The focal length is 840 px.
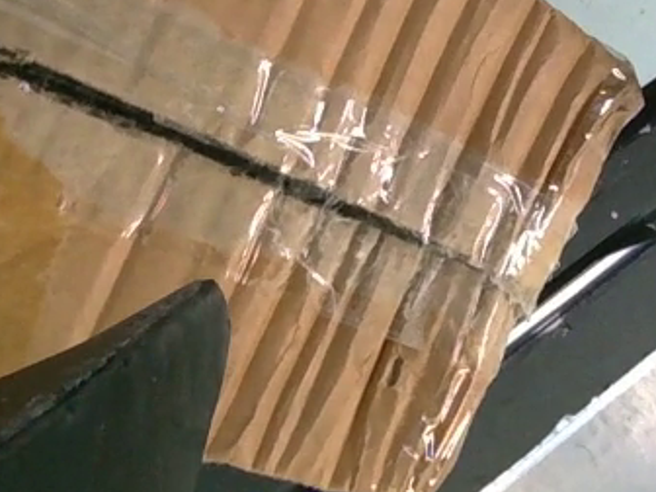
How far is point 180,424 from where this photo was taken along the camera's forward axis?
133mm

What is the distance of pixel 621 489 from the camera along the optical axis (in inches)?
19.35

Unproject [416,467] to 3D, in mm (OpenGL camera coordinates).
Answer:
(24, -58, -223)

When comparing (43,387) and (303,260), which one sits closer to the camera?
(43,387)

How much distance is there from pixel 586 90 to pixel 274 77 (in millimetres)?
80

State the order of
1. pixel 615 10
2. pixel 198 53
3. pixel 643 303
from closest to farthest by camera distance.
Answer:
pixel 198 53 < pixel 615 10 < pixel 643 303

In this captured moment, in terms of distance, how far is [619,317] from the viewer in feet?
1.511

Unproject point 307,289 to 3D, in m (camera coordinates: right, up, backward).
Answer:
(-0.004, -0.010, -0.201)

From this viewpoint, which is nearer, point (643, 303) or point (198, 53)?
point (198, 53)

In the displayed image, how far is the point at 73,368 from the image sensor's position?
109 millimetres

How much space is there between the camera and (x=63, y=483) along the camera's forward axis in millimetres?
99

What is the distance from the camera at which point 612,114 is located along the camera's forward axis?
211 mm

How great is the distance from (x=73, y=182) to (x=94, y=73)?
0.023 metres

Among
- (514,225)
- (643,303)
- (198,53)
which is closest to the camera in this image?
(198,53)

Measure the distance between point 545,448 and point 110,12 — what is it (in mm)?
377

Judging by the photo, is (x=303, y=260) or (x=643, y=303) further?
(x=643, y=303)

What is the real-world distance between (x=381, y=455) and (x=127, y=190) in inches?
3.63

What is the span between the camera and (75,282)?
19.1cm

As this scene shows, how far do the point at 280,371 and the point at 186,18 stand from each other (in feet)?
0.277

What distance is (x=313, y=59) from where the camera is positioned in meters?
0.185

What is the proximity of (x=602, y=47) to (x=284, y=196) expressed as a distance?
0.090m

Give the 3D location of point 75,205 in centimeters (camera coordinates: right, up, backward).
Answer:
(-5.0, 0.9, -18.5)

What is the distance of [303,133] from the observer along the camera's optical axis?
0.188 metres
